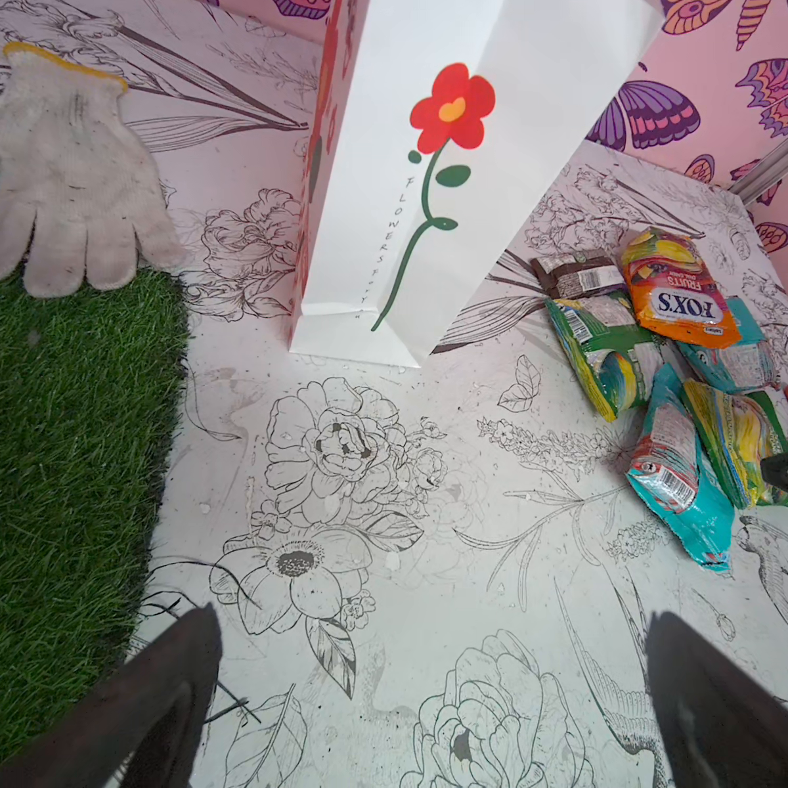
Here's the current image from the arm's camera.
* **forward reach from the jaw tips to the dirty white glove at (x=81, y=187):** 0.29 metres
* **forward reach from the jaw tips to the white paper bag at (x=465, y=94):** 0.16 metres
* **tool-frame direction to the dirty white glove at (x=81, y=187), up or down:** up
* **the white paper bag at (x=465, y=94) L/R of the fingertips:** right
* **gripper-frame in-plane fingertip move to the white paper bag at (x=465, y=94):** 0.02 metres to the right and 0.11 metres up
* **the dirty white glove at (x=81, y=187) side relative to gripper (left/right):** left
